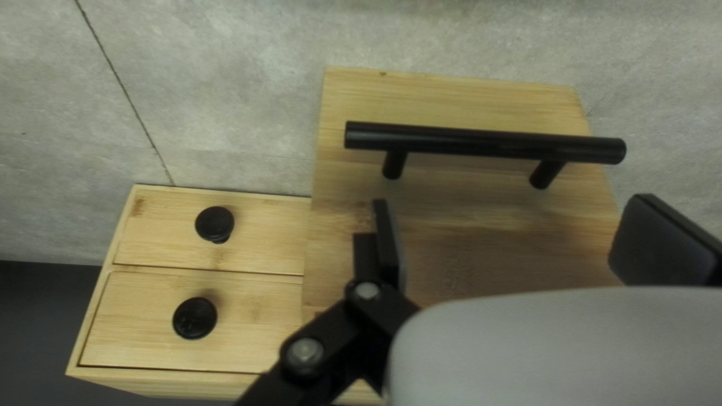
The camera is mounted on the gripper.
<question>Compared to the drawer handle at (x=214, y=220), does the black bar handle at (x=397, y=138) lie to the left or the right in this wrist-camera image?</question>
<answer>right</answer>
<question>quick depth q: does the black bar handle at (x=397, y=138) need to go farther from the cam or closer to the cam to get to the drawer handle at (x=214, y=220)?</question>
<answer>farther</answer>
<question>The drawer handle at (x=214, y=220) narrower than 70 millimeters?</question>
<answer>Yes</answer>
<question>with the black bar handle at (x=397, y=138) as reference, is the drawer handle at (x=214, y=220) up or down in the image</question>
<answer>down</answer>
